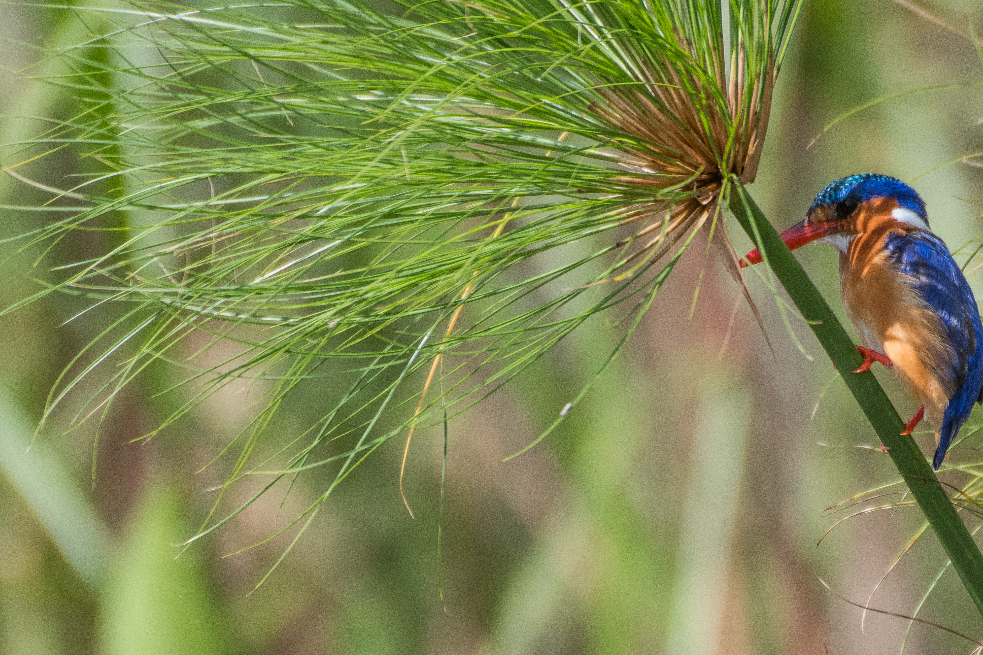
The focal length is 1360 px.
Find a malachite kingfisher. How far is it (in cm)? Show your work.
Pixel: (902, 295)
Opposite edges: (839, 181), (965, 420)
Apparent size = sqrt((965 - 839)^2 + (420 - 181)^2) = 270 px
True size ≈ 8.7 cm
Distance from the camera = focal length * true size / apparent size = 1360 * 8.7 / 270 = 43.8 cm
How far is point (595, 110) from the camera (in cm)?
37.4
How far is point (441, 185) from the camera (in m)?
0.384
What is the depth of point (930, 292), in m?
0.423
